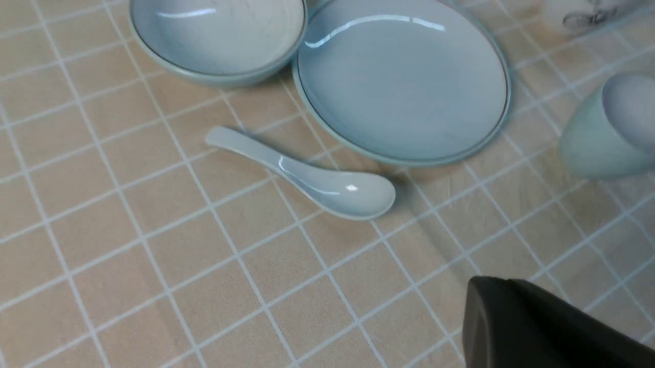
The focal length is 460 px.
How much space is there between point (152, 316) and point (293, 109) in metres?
0.180

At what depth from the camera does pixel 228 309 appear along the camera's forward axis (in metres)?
0.295

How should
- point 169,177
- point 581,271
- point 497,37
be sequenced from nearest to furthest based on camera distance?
point 169,177
point 581,271
point 497,37

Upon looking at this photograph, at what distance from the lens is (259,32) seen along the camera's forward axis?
1.267 ft

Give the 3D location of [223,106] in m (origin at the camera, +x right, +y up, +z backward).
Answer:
(-0.080, 0.064, -0.353)

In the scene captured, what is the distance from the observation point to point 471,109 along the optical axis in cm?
37.4

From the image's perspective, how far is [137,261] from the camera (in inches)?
11.67

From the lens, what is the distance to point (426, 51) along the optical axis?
398 mm

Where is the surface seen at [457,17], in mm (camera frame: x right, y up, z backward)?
(113, 152, -408)

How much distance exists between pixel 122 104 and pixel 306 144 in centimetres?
13.7

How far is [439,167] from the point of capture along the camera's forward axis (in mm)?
363

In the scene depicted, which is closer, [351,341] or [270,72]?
[351,341]

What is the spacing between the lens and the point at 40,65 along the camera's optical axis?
34.1cm

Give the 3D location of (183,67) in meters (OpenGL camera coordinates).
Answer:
(-0.104, 0.087, -0.332)

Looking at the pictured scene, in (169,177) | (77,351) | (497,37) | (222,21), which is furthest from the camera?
(497,37)

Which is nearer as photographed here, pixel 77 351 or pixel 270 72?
pixel 77 351

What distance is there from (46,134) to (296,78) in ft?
0.585

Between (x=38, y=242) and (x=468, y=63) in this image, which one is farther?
(x=468, y=63)

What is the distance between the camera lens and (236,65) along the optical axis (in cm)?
36.9

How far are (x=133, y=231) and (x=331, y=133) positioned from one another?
0.150 meters

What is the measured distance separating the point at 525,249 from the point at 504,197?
42 millimetres

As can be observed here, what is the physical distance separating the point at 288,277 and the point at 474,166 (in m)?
0.173

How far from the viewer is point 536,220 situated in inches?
14.10
